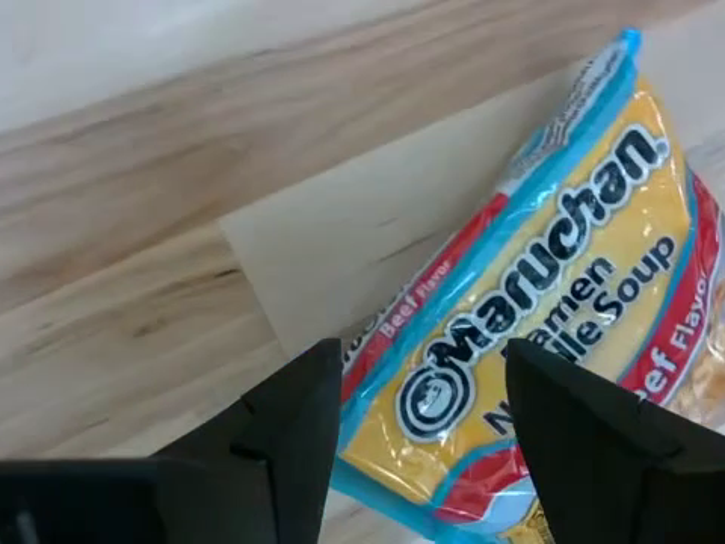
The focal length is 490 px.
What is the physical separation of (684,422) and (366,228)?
9.0 cm

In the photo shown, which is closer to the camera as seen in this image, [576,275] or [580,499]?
[580,499]

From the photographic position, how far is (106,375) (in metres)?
0.124

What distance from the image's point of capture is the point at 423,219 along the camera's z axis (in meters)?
0.142

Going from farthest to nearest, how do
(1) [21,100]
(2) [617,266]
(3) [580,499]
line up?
(2) [617,266] > (1) [21,100] > (3) [580,499]

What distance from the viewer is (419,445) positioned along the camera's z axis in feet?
0.402

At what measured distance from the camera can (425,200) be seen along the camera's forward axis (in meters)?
0.140

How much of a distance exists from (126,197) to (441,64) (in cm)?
8.7

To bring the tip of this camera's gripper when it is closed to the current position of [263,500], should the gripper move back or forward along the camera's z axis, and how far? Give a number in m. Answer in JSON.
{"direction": "back", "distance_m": 0.051}

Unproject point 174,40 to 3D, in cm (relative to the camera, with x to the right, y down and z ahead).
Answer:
(-4.3, -5.3, 11.3)

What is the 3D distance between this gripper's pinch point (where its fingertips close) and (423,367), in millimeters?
12

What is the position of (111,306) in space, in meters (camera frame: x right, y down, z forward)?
(-0.061, 0.008, 0.120)

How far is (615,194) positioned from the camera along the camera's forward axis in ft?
0.410

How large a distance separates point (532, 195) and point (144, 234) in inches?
3.76

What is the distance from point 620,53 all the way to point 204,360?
0.137 meters

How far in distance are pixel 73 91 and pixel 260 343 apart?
7.4 cm

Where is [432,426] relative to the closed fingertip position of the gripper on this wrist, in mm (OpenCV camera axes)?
(4, 19, 14)

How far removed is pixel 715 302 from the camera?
139 millimetres

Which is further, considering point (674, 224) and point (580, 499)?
point (674, 224)

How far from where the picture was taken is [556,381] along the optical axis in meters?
0.082

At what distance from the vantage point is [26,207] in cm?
11.1

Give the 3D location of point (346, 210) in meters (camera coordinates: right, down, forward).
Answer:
(-0.004, -0.017, 0.134)

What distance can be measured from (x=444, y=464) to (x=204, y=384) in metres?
0.067

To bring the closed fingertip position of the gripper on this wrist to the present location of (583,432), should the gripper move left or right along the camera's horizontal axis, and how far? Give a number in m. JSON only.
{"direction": "right", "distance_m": 0.020}

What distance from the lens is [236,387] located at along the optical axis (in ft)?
0.449

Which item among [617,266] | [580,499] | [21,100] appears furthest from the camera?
[617,266]
